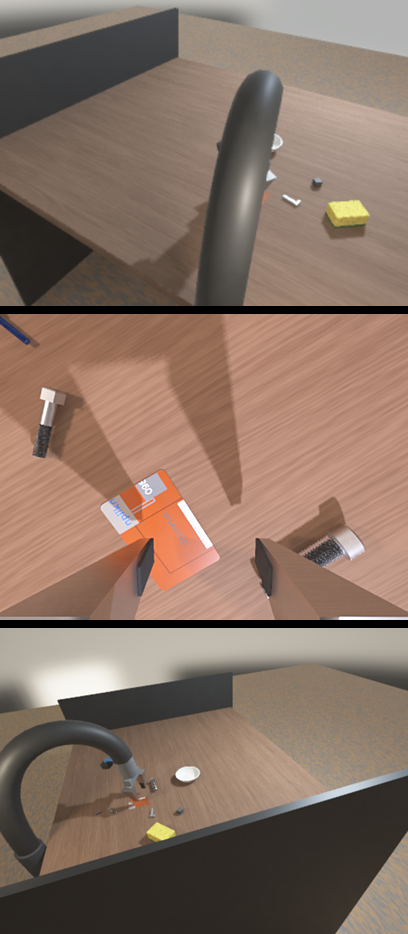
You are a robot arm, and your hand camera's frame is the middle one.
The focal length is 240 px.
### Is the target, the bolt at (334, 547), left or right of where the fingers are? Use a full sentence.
With the gripper as reference, the bolt at (334, 547) sits to the right.

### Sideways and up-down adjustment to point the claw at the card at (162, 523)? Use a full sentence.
Getting the TCP in line with the card at (162, 523) takes 0.031 m left and 0.011 m up.

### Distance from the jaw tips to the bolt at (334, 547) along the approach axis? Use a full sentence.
Along the tool axis, the bolt at (334, 547) sits beyond the tool tip by 0.018 m.

